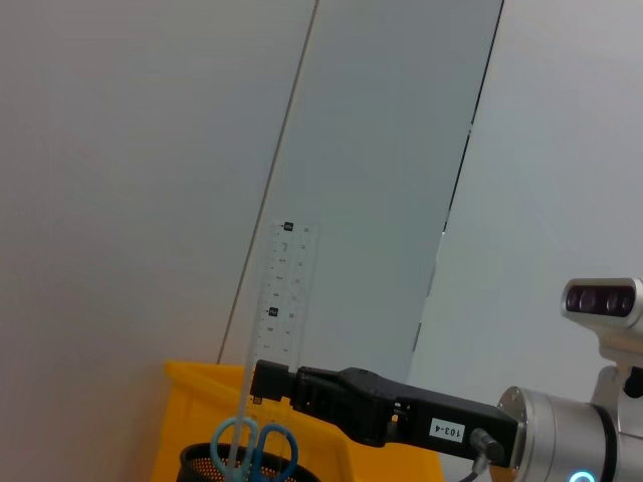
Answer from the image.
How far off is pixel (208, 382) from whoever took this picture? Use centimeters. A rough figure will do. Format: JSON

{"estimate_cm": 48}

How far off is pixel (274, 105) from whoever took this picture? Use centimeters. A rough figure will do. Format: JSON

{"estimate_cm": 58}

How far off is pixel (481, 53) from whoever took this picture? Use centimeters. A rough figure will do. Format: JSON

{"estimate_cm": 91}

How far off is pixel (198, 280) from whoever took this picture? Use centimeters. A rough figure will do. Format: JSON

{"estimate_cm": 54}

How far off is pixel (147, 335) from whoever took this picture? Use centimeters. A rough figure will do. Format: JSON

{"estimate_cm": 51}

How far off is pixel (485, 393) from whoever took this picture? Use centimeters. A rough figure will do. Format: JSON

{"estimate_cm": 87}

